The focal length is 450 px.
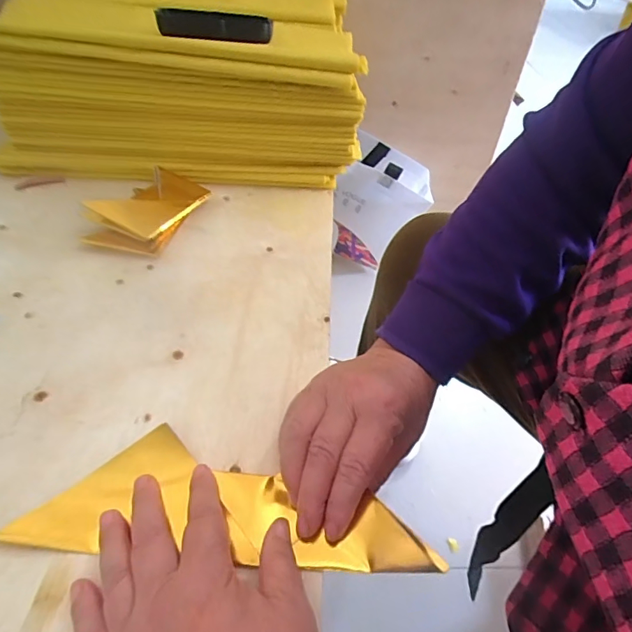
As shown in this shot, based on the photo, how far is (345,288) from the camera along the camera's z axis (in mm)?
1042

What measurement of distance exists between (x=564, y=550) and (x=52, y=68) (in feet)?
1.914

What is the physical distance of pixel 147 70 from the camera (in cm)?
43.8

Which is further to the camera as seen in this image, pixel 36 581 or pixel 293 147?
pixel 293 147

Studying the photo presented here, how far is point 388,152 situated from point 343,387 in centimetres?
75.3

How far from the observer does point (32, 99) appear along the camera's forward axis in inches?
17.98

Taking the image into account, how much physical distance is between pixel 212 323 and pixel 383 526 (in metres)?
0.205

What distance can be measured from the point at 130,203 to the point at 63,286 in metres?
0.095

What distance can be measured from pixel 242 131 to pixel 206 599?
1.382 ft

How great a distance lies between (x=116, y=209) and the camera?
0.424m

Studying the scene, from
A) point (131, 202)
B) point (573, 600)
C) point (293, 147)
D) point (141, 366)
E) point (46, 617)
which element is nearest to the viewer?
point (46, 617)

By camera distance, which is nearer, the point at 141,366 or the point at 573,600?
the point at 573,600

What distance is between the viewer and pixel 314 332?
37.2 centimetres

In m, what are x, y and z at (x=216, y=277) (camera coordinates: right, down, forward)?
(-0.090, -0.036, 0.416)

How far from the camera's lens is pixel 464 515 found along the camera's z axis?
65.8cm

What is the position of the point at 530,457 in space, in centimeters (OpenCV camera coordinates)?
(32.1, 21.0, 67.1)

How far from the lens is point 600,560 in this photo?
0.176 metres

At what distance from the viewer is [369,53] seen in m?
0.821

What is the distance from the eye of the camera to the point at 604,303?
205 mm

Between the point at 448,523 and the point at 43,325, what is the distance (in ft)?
1.885

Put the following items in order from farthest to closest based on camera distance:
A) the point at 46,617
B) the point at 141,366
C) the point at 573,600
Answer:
the point at 141,366
the point at 573,600
the point at 46,617

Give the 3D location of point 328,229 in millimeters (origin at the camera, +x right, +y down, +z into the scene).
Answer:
(13, -91, 467)

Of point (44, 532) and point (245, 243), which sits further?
point (245, 243)
